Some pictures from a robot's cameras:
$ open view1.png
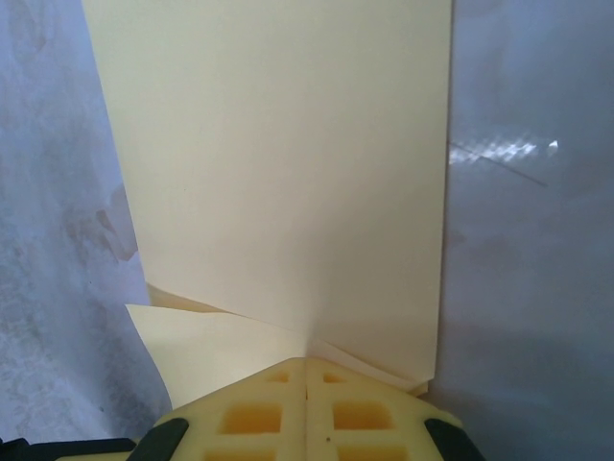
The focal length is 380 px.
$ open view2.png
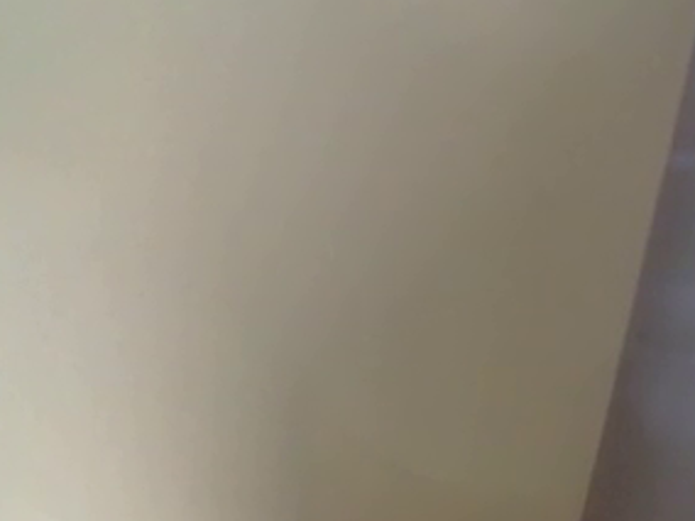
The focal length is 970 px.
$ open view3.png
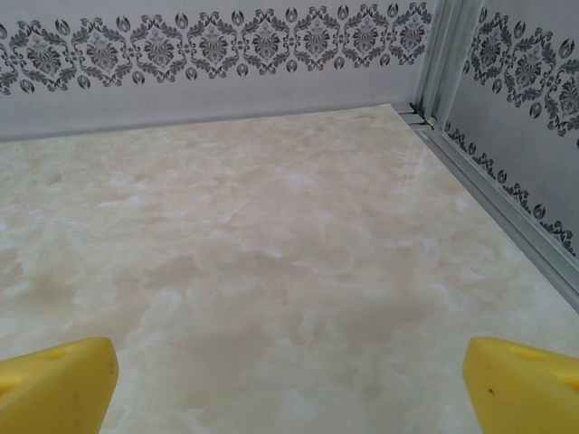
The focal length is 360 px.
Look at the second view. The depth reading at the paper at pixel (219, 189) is 3.2 inches.
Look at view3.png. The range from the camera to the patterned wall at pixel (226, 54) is 14.4 inches.
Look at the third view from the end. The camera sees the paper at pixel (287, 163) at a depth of 3.2 inches.
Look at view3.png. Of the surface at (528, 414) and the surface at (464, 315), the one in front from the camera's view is the surface at (528, 414).
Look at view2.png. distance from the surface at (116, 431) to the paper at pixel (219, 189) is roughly 1.1 inches
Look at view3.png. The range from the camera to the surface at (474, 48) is 14.3 inches.
